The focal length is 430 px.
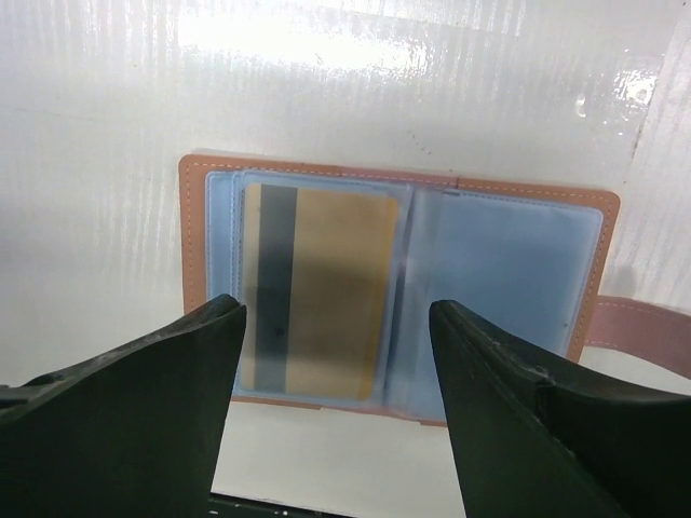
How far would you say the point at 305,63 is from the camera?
0.15 meters

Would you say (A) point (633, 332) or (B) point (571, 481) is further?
(A) point (633, 332)

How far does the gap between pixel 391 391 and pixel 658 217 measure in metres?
0.13

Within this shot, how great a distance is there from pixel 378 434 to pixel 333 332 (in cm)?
5.9

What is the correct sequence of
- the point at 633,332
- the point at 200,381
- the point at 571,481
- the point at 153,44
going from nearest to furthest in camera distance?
the point at 571,481, the point at 200,381, the point at 153,44, the point at 633,332

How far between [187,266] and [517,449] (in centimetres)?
13.6

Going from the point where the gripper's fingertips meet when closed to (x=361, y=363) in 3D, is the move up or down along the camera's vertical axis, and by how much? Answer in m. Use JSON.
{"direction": "down", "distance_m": 0.024}

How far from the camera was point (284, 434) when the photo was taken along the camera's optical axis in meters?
0.20

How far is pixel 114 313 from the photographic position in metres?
0.18

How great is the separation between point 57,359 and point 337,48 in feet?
0.58

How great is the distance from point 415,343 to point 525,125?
3.68 inches

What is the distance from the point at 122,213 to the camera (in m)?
0.16

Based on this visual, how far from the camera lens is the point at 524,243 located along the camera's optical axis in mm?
162

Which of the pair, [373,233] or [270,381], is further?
[270,381]

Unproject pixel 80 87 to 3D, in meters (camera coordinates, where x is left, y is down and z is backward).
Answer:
(0.096, -0.063, -0.150)

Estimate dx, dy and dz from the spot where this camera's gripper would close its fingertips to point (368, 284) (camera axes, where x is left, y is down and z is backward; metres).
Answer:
(-0.012, -0.010, -0.017)

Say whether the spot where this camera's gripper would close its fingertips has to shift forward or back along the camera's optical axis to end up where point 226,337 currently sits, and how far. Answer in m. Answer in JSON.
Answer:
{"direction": "back", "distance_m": 0.021}

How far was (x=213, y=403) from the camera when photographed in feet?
0.38

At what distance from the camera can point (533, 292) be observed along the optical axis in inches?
6.55

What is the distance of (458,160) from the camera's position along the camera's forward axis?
0.515 ft

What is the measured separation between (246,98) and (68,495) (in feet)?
0.42

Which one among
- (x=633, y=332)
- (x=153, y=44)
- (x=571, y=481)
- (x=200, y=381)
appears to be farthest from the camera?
(x=633, y=332)

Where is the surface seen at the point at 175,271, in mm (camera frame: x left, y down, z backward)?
(69, 4, -171)

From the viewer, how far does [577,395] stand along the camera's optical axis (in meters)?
0.06

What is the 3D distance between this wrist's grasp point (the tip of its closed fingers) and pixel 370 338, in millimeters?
30

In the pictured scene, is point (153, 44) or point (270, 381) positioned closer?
point (153, 44)

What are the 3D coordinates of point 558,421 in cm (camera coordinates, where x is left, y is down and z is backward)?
(-3.2, 2.4, -6.3)
